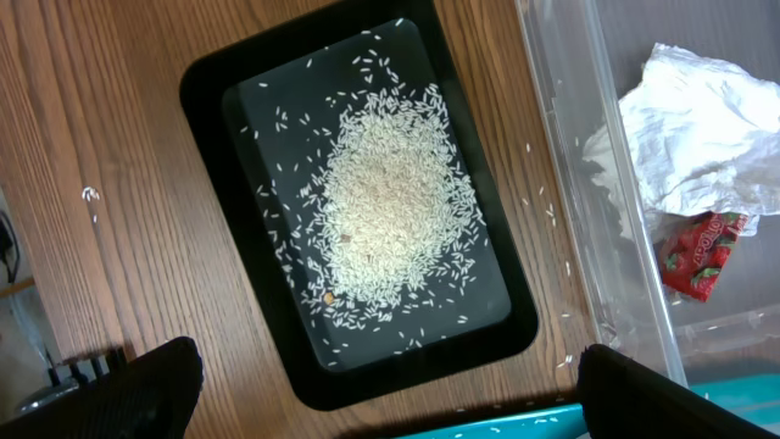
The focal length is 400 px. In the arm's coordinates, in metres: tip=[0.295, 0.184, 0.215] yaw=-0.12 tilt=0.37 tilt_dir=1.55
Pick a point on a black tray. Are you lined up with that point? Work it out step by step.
Black tray: pixel (336, 378)
Going straight down, the gripper lands at: (401, 240)
Error right in the picture: about -0.051 m
Error up in the picture: about -0.117 m
Picture right, in the arm's axes = (cos(yaw), sin(yaw)) = (cos(-0.12), sin(-0.12)) = (0.993, -0.120)
Picture up, in the arm's axes = (-sin(yaw), cos(yaw)) = (0.120, 0.993)
Move = error right * picture right + error up * picture up = -0.051 * (0.993, -0.120) + (-0.117) * (0.120, 0.993) = (-0.065, -0.110) m
Goal = tip + move = (0.295, 0.184) + (-0.065, -0.110) = (0.230, 0.074) m
Distance to move = sqrt((-0.065)^2 + (-0.110)^2) = 0.128 m
Lined up (within 0.02 m)? 0.128 >= 0.02, so no
